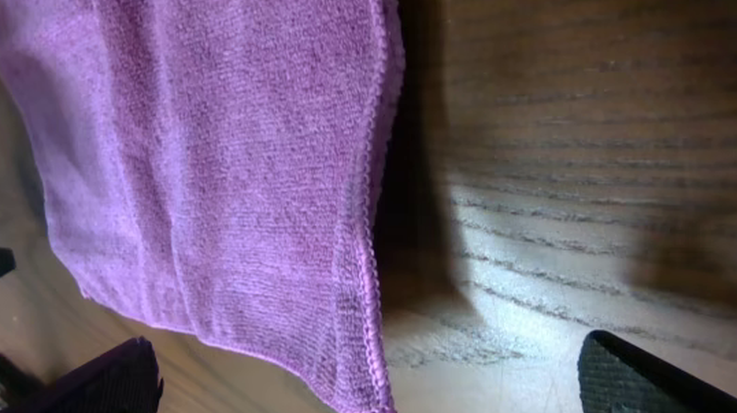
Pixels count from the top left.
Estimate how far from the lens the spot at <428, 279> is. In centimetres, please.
13.8cm.
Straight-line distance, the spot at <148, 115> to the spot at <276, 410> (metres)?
0.148m.
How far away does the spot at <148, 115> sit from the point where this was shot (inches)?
7.6in.
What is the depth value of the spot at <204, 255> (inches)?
7.5in.
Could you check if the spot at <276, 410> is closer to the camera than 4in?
Nope.
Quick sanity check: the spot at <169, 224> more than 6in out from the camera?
Yep.
